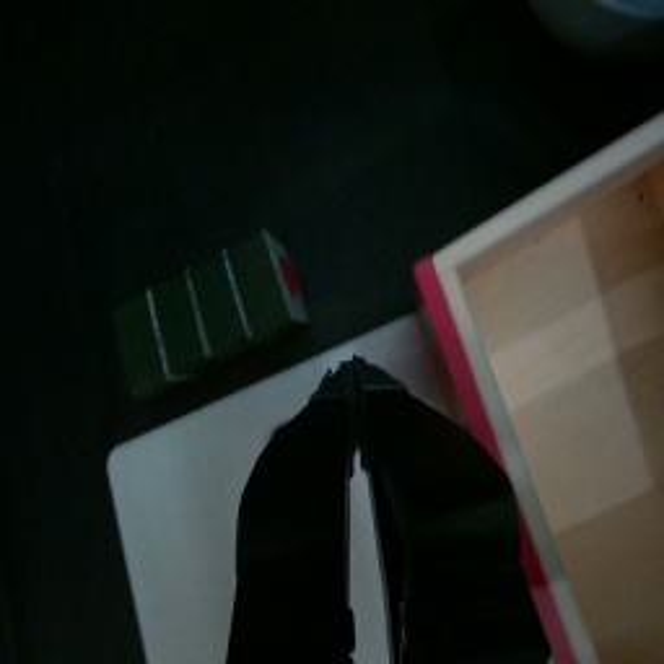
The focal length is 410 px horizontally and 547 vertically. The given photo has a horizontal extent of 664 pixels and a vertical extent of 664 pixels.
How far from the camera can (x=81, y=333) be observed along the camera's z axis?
0.840 ft

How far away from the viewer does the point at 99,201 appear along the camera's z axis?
10.27 inches

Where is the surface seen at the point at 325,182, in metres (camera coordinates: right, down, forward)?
(-0.005, -0.064, 0.238)

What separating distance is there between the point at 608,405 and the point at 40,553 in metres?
0.331

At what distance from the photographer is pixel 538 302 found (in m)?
0.212

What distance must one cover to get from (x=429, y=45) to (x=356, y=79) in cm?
4.4

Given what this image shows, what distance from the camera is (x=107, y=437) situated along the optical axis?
248mm

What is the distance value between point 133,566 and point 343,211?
20.0 centimetres

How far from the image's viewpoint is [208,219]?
0.248 meters

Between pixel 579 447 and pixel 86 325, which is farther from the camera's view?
pixel 86 325

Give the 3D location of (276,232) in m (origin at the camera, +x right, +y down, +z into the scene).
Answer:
(-0.034, -0.043, 0.240)

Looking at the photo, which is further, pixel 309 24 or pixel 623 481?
pixel 309 24

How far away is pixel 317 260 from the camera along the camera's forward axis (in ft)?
0.773

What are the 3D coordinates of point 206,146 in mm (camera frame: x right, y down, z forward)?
(-79, -85, 252)

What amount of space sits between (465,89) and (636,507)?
0.609 feet

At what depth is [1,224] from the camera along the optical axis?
0.270 metres

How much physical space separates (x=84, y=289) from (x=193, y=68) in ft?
0.414

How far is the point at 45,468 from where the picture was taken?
0.829 feet

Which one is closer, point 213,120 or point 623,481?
point 623,481

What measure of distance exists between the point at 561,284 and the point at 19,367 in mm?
327

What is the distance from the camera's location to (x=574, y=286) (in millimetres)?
209
